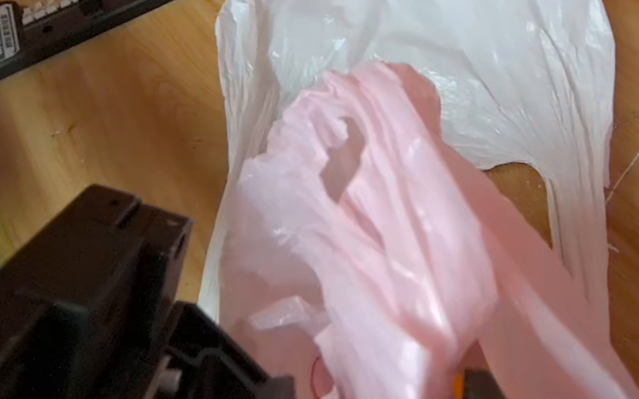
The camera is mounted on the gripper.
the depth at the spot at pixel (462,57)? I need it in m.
The spot at pixel (462,57) sits about 0.416 meters away.
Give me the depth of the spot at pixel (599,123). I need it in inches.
About 13.7 inches from the camera.
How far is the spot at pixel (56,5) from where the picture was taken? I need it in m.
Roughly 0.530 meters.
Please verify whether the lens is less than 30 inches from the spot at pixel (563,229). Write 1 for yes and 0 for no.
1
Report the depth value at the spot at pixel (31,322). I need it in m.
Approximately 0.116 meters.
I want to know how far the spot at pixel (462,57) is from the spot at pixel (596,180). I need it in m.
Estimated: 0.144 meters.
